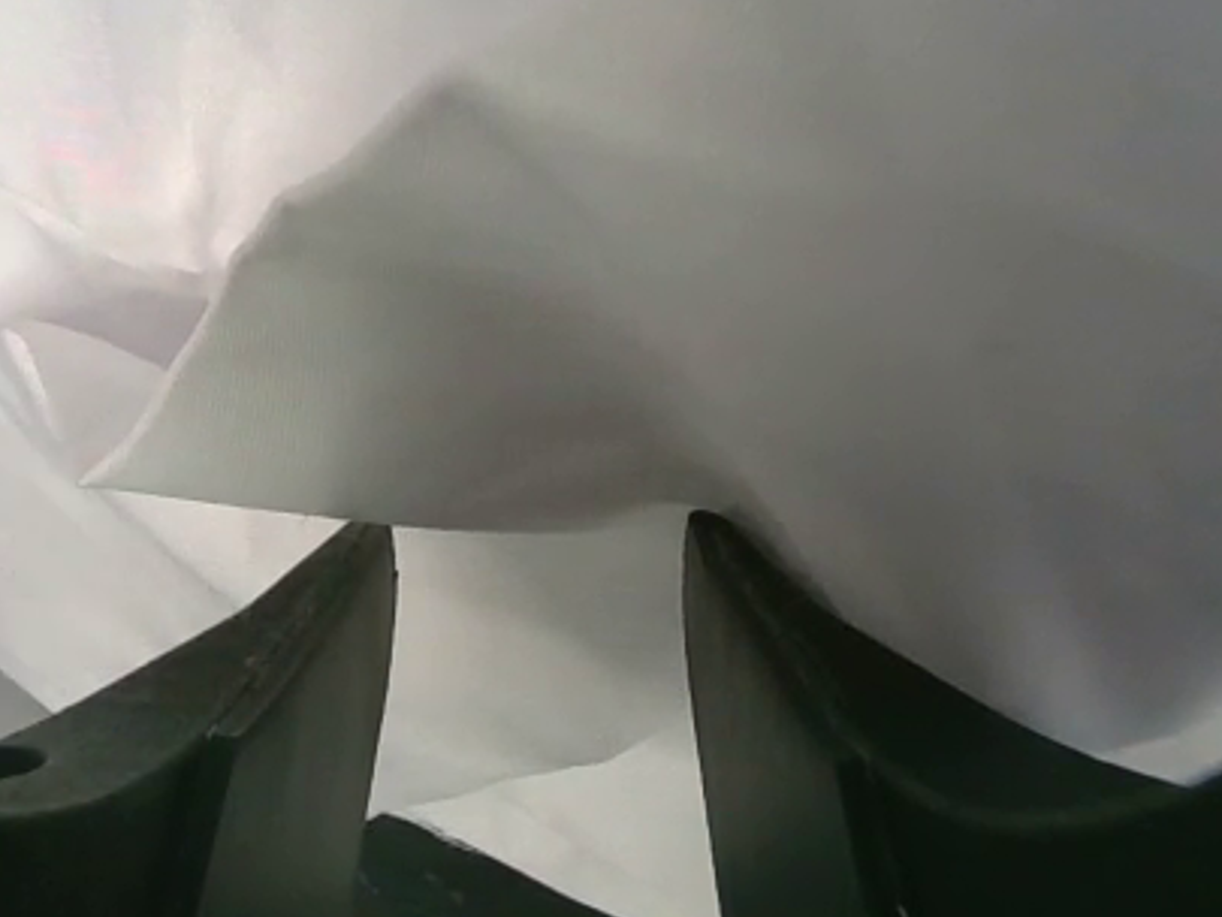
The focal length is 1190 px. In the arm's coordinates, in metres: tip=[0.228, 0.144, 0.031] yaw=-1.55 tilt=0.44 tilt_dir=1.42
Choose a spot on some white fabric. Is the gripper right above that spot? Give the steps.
White fabric: pixel (897, 107)
Going straight down, the gripper lands at: (579, 469)
Offset right in the image ≈ 0.029 m
Offset up in the image ≈ 0.063 m
Image right, in the arm's axes = (cos(yaw), sin(yaw)) = (cos(-1.55), sin(-1.55)) = (0.021, -1.000)
Image up, in the arm's axes = (-sin(yaw), cos(yaw)) = (1.000, 0.021)
Move = offset right × image right + offset up × image up = 0.029 × (0.021, -1.000) + 0.063 × (1.000, 0.021) = (0.064, -0.028) m
Target = tip + move = (0.228, 0.144) + (0.064, -0.028) = (0.292, 0.116) m
Distance to move = √(0.064² + (-0.028)²) = 0.070 m
Lined up (within 0.02 m)? 0.070 ≥ 0.02, so no
